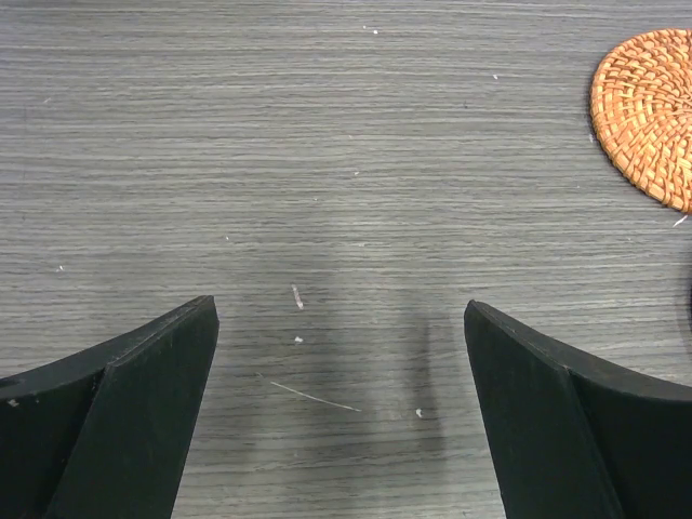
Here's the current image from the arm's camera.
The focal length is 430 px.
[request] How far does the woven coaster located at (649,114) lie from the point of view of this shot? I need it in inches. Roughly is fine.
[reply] 8
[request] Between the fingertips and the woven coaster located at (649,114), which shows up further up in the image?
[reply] the woven coaster located at (649,114)
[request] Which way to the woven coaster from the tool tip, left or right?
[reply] right
